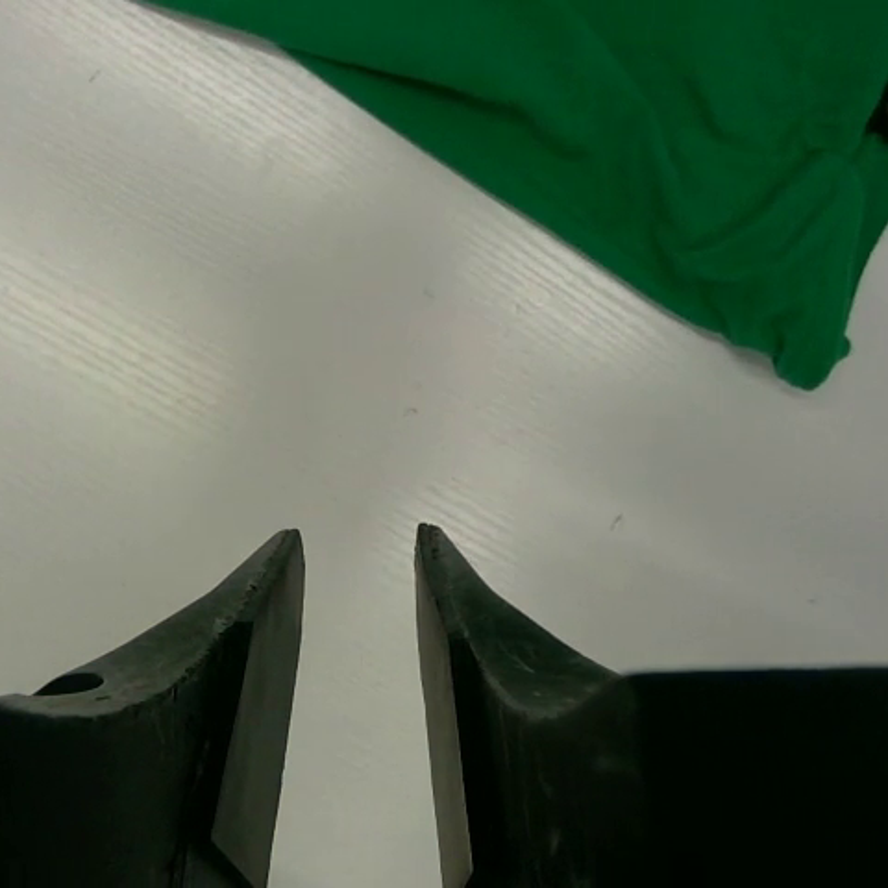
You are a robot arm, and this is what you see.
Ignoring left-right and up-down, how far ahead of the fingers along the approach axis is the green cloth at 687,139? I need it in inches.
6.1
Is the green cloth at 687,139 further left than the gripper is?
No
